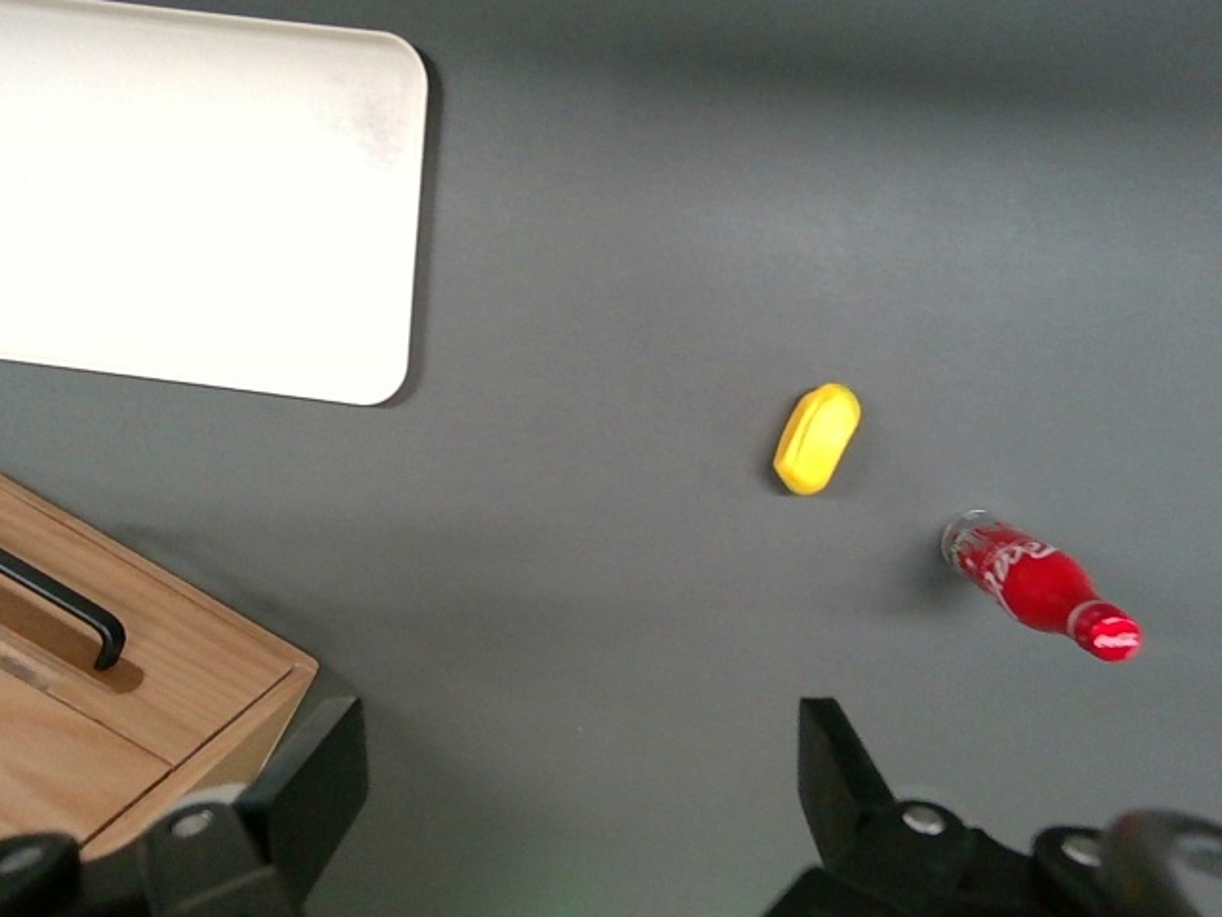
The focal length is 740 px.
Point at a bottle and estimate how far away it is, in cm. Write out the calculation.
Pixel: (1037, 587)
Edge pixels: (1024, 625), (1061, 550)
Size in the image = √((1061 - 1024)² + (625 - 550)²) = 84 px
Physical size ≈ 5.2 cm
Depth = focal length · physical size / size in the image = 740 · 5.2 / 84 = 45.8 cm
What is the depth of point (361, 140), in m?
0.530
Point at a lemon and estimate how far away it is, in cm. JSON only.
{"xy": [818, 438], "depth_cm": 51.0}
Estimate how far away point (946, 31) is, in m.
0.505
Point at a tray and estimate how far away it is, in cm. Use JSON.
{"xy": [201, 201], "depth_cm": 54.2}
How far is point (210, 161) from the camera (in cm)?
53.7
